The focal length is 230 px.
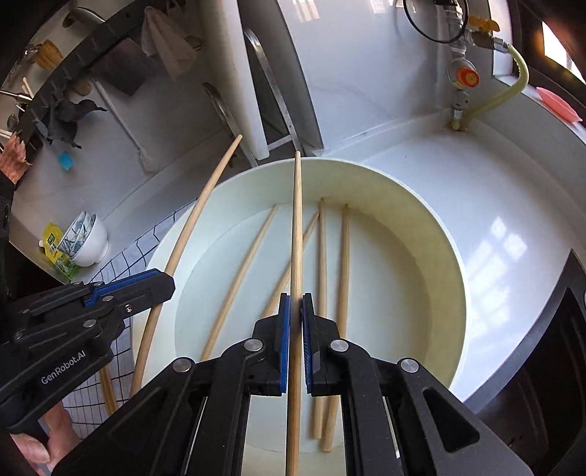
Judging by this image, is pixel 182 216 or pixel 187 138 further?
pixel 187 138

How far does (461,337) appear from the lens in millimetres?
102

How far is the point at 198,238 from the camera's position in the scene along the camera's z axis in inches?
10.09

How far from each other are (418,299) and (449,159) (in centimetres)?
25.5

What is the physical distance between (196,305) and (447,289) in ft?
0.801

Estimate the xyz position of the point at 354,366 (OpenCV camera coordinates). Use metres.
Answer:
(0.020, 0.039, 0.067)

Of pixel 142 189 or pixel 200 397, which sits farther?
pixel 142 189

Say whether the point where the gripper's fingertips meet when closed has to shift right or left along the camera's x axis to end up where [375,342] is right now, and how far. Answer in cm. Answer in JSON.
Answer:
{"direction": "right", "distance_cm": 6.5}

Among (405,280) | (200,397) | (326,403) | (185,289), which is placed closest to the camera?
(200,397)

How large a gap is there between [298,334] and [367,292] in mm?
106

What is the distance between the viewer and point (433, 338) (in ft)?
0.481

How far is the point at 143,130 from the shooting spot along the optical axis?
0.357 meters

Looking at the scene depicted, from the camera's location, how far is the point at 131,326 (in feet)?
0.559

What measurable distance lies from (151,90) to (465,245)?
0.589m

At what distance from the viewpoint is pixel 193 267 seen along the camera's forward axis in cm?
26.2

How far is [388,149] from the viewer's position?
313mm

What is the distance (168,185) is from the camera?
466 mm

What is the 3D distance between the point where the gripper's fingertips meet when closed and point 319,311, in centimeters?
6.5

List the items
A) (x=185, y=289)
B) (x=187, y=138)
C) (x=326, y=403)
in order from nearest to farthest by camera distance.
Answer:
(x=326, y=403), (x=185, y=289), (x=187, y=138)

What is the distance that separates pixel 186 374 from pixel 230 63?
0.861 feet

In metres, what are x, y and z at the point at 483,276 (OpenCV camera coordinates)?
(0.206, 0.029, 0.180)

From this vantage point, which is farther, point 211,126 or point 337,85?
point 211,126

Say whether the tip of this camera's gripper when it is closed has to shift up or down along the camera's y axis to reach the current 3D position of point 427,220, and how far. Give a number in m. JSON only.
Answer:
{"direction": "up", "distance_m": 0.060}

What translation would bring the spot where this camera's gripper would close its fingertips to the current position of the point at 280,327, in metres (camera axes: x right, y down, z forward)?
(-0.007, -0.005, -0.040)

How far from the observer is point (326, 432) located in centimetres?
13.0

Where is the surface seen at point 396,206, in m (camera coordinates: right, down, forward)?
(0.093, -0.040, 0.188)

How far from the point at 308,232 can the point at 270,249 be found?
0.147 feet
